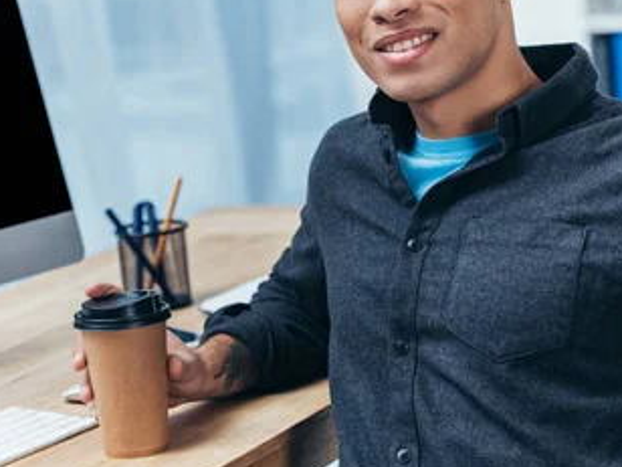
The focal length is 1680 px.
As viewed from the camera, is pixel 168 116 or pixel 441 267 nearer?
pixel 441 267

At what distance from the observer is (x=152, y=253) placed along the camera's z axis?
84.3 inches

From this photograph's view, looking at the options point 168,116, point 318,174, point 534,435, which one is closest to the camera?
point 534,435

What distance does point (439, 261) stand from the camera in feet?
5.06

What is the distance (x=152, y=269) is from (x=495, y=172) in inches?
27.1

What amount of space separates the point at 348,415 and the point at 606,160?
0.35 meters

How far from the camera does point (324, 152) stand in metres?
1.75

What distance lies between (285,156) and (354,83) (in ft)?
1.18

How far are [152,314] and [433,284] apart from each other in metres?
0.26

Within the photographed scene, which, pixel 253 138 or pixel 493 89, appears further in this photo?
pixel 253 138

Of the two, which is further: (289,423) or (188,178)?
(188,178)

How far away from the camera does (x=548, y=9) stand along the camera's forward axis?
4365mm

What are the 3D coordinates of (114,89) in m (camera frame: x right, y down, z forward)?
(-0.44, -0.32, 3.73)

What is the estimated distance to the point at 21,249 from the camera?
1969 millimetres

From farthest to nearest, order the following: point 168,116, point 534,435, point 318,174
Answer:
point 168,116 > point 318,174 > point 534,435

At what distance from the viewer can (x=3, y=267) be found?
1.95 m

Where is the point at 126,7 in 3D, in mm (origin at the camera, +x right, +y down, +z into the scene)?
(-427, -523, 3861)

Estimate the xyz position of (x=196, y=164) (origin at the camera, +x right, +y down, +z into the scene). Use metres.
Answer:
(-0.28, -0.17, 4.16)

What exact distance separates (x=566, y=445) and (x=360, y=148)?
1.31 feet

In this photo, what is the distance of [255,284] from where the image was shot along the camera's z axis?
7.19ft

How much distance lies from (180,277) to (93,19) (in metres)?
1.66

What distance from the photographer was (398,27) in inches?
61.7

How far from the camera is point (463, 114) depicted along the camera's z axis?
5.28 ft
